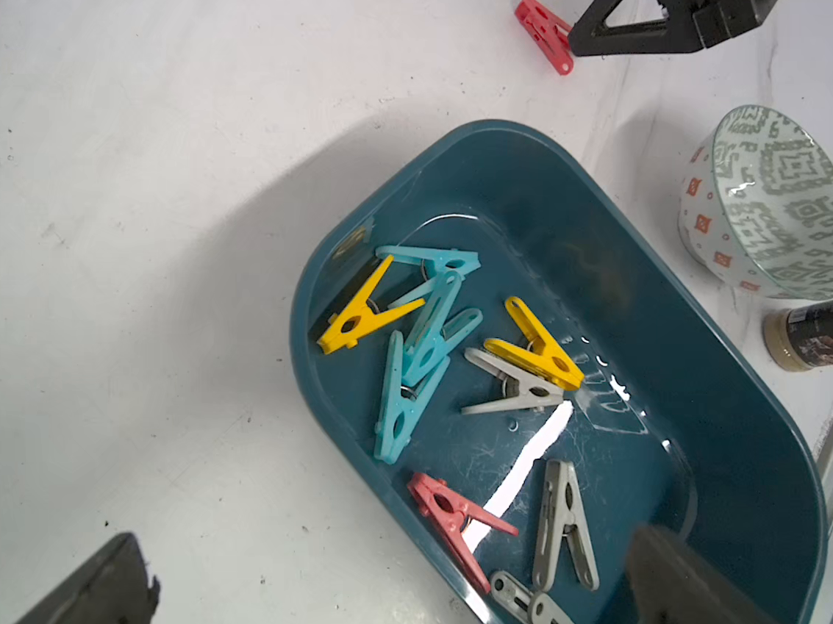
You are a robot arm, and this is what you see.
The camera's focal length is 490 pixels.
which direction does the yellow clothespin at pixel (x=542, y=361) need to go to line up with the gripper, right or left as seen in the picture? Answer: left
When the yellow clothespin at pixel (x=542, y=361) is moved to the bowl at pixel (x=768, y=226), is the motion up or down in the image? Answer: up
Which side of the image would the bowl at pixel (x=768, y=226) move toward on its way to the yellow clothespin at pixel (x=542, y=361), the left or the right? Answer: left
Along the gripper's pointing axis, does a displacement of 200 millimeters leave the fingertips short of the plane level with the yellow clothespin at pixel (x=542, y=361)? Yes or no? Answer: no
